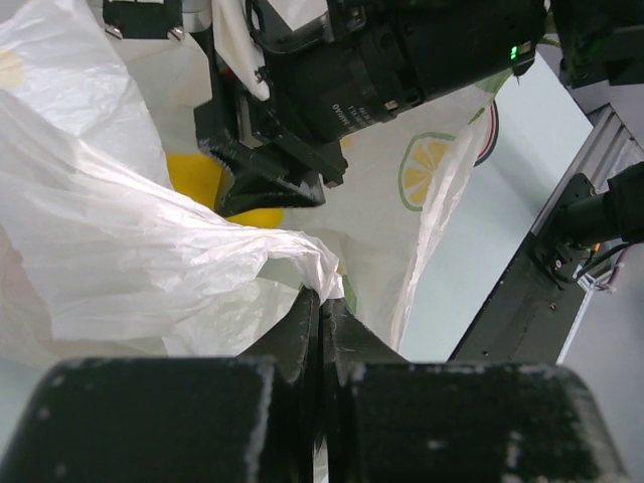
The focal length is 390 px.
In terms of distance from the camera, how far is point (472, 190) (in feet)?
1.605

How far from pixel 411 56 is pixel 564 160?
0.551 metres

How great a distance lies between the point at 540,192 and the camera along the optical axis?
1.809 ft

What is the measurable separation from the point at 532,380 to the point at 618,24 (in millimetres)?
155

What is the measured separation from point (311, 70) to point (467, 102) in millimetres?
133

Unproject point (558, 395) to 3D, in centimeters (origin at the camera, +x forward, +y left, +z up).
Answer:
(3.2, -2.0, -1.3)

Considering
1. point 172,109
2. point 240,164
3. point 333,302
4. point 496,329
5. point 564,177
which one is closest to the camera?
point 333,302

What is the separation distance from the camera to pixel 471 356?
420 millimetres

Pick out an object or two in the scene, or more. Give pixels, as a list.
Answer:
- bag (122,253)

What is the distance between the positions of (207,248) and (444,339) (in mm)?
342

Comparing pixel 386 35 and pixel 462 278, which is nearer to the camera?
pixel 386 35

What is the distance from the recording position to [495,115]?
1.686ft

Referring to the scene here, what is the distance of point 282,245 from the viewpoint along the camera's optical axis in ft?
0.427

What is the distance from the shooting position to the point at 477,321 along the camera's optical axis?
0.438 m

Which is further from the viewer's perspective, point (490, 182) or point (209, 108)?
point (490, 182)

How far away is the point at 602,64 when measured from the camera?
0.485 ft

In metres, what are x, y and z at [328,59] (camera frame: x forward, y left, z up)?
(0.170, -0.003, 0.077)

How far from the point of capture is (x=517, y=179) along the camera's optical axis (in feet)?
1.759
